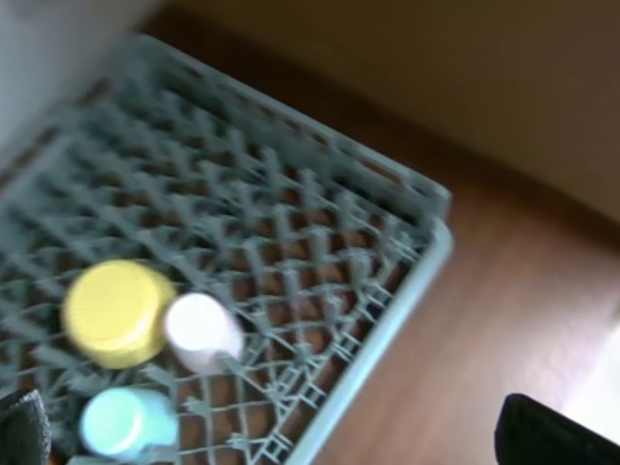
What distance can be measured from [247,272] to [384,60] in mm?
318

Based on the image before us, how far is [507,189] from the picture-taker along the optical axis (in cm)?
61.2

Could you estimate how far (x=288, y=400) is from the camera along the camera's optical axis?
0.497m

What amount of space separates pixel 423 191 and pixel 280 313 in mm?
208

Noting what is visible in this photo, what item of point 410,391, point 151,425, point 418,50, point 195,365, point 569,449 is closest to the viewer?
point 569,449

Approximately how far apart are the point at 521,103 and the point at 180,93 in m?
0.435

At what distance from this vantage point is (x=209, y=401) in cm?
50.1

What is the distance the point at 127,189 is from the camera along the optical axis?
2.005 ft

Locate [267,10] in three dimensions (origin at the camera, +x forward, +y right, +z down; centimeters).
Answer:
(66.5, -6.0, -31.1)

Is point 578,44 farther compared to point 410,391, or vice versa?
point 410,391

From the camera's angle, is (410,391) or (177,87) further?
(177,87)

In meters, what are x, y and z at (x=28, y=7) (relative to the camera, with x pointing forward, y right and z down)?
(0.599, -0.375, -0.299)

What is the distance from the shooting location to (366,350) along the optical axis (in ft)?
1.650

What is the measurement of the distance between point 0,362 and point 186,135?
14.44 inches

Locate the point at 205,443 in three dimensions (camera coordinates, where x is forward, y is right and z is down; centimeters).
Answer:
(48.4, -11.0, 22.3)

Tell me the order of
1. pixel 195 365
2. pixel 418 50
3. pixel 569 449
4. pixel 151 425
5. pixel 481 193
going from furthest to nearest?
pixel 481 193
pixel 418 50
pixel 195 365
pixel 151 425
pixel 569 449

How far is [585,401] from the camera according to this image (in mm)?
517

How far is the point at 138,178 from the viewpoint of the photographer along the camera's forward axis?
23.74 inches

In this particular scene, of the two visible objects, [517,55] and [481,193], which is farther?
[481,193]

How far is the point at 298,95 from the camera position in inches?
27.03

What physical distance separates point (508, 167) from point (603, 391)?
27.8 cm

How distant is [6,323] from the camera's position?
528mm

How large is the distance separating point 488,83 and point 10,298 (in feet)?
2.036
